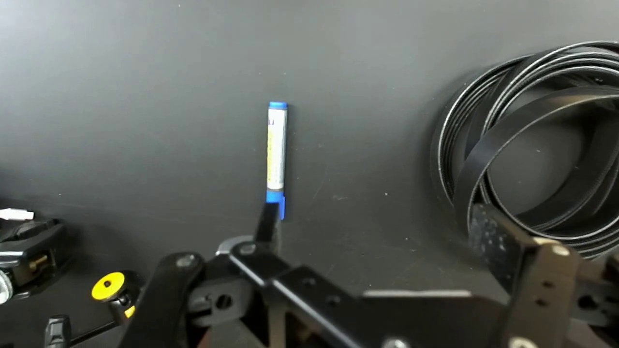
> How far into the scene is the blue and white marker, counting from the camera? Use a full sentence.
From the lens, the blue and white marker is about 34.9 cm away.
